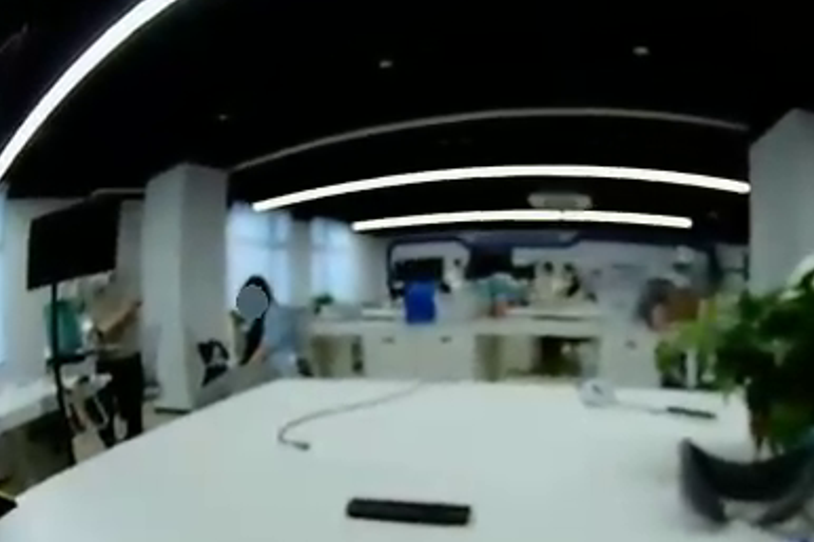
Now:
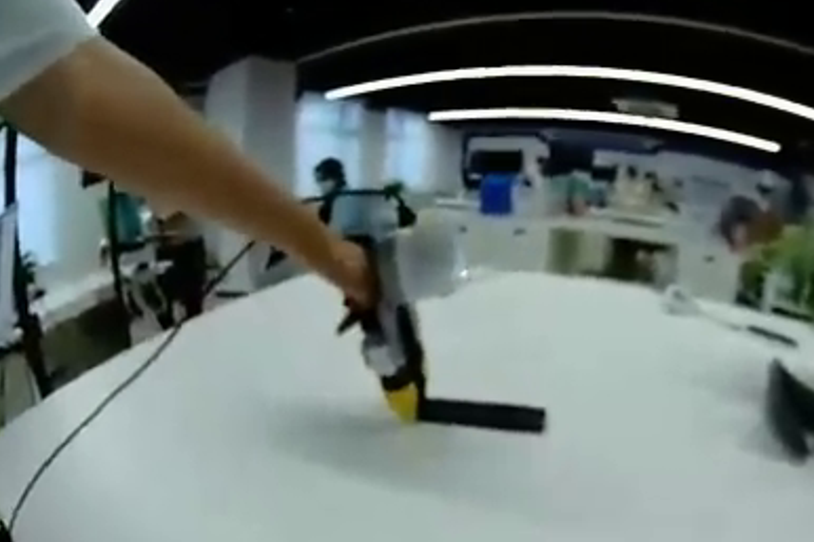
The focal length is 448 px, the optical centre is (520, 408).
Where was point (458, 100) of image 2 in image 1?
[381, 208]
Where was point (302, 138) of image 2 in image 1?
[232, 250]
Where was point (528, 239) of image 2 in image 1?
[454, 345]
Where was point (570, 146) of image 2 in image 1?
[489, 247]
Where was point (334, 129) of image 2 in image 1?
[263, 242]
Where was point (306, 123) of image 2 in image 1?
[236, 235]
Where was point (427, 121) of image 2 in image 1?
[351, 231]
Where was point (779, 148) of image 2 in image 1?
[690, 223]
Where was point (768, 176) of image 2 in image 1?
[683, 252]
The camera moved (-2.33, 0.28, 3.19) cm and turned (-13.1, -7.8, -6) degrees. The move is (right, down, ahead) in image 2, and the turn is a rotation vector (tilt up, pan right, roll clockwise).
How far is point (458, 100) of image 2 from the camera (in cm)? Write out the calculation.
In image 1: (381, 208)
Lens distortion: too large to triangulate
Depth ≈ 366.4 cm
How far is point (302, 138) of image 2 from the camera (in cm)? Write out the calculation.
In image 1: (232, 250)
Lens distortion: too large to triangulate
Depth ≈ 305.4 cm
